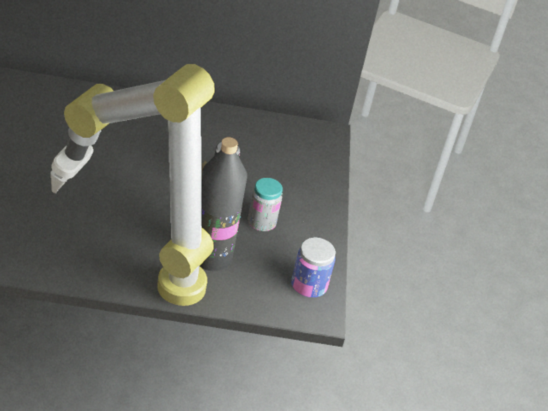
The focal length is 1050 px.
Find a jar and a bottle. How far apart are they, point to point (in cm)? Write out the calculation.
Jar: pixel (313, 267), depth ≈ 211.1 cm
Bottle: pixel (222, 203), depth ≈ 205.7 cm
Gap across the image ≈ 22.2 cm
Depth gap = 211.1 - 205.7 = 5.4 cm
Total distance = √(gap across the image² + depth gap²) = √(22.2² + 5.4²) = 22.8 cm
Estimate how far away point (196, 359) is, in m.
3.045
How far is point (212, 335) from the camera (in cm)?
312.0
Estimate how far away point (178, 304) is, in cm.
209.7
